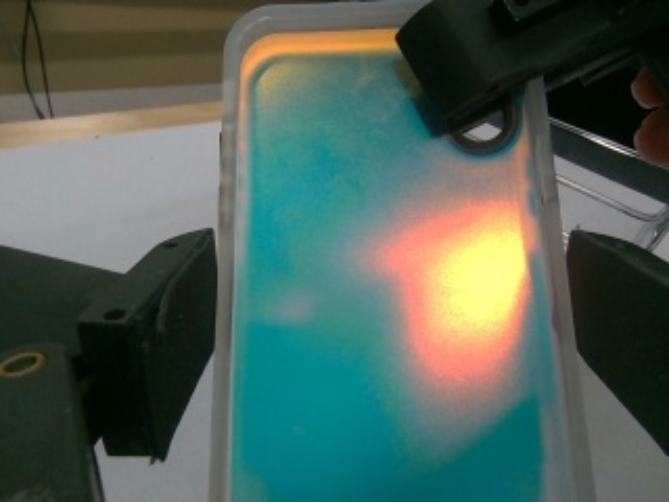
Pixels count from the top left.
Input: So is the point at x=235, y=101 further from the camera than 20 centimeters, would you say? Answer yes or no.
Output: No
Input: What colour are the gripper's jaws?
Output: Black.
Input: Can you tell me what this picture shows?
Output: A phone-like rectangular object with a translucent rim and a patchy, brightly coloured surface sits between black gripper parts, with a white surface behind it and fingertips at the right edge.
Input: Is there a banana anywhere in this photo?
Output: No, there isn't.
